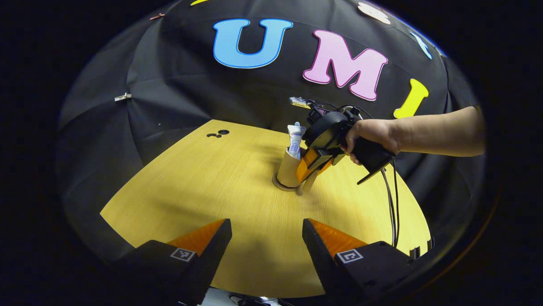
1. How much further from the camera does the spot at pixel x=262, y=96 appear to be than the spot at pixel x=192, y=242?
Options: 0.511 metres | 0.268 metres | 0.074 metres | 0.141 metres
0.511 metres
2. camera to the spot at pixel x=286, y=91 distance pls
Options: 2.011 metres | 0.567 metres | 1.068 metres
0.567 metres
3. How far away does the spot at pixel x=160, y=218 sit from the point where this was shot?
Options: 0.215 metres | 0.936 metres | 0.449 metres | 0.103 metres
0.215 metres
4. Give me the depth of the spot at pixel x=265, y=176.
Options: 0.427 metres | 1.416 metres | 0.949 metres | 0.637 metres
0.427 metres
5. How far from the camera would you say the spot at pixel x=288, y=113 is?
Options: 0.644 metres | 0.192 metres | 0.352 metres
0.644 metres
